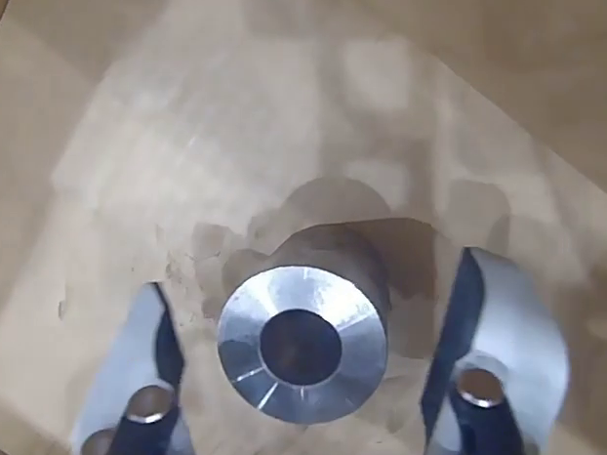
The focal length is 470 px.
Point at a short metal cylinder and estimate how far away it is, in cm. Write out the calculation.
Pixel: (303, 328)
Edges: (219, 325), (386, 325)
Size in the image = 386 - 219 = 167 px
Physical size ≈ 3.5 cm
Depth = focal length × physical size / size in the image = 470 × 3.5 / 167 = 9.9 cm
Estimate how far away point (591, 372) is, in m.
0.151
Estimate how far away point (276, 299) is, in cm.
9.8
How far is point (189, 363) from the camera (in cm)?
17.4
